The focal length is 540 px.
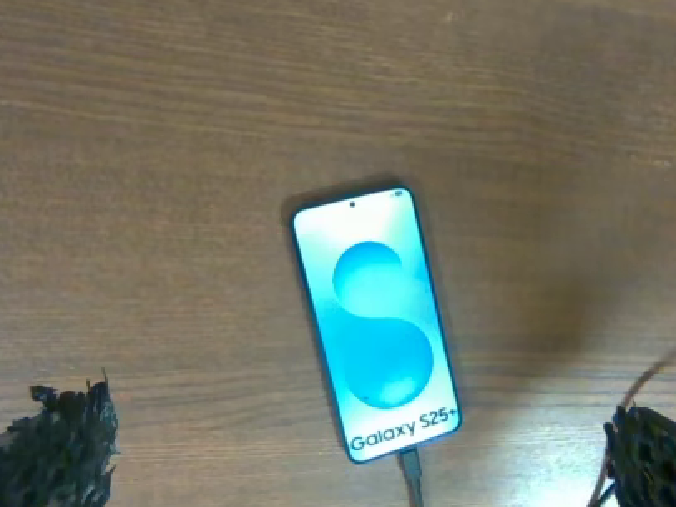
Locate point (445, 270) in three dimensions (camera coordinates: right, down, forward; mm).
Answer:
(69, 10, 339)

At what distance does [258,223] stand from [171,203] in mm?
48

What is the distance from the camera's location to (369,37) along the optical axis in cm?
32.0

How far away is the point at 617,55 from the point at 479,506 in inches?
12.55

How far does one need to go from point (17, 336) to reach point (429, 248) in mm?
234

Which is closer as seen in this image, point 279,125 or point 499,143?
point 279,125

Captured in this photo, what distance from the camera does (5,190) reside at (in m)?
0.289

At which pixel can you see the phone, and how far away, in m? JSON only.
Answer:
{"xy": [376, 324], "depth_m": 0.321}

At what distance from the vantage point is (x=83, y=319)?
0.984 feet

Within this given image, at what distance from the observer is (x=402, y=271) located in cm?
32.2

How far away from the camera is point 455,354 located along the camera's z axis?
34.3cm

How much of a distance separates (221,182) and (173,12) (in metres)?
0.096

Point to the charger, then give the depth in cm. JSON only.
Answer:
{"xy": [414, 499], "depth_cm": 34.4}

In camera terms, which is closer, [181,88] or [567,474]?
[181,88]

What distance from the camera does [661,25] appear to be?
360 mm

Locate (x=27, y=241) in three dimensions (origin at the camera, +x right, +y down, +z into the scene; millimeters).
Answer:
(-162, -6, 292)

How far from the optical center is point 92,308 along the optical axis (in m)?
0.300

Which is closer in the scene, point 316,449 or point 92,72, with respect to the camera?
point 92,72

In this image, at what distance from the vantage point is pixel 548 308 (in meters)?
0.355
